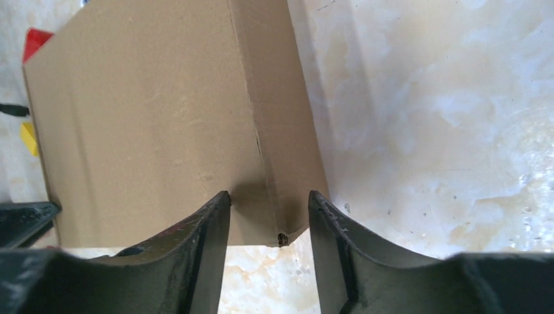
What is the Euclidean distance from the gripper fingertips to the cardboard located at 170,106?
8.3 cm

